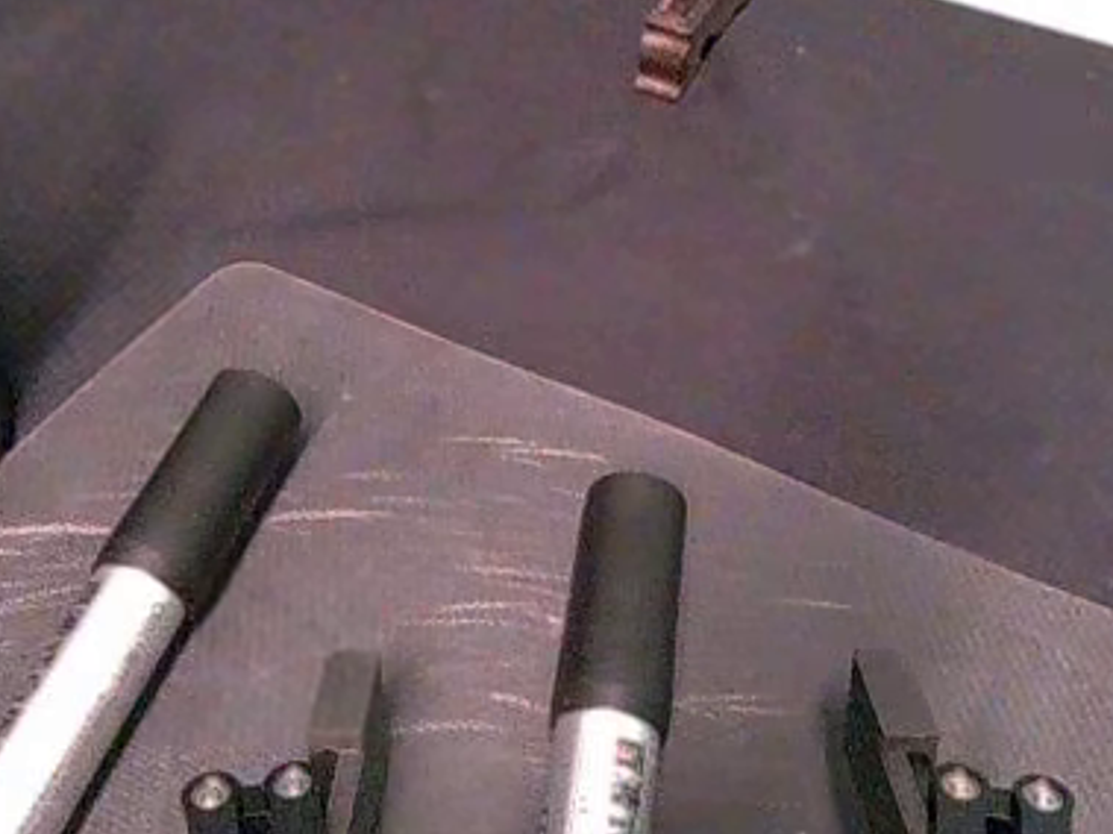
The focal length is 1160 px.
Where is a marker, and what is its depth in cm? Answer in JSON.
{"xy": [180, 535], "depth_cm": 19.8}
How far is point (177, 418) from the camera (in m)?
0.237
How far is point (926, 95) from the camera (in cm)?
33.6
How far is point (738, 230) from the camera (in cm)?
28.8
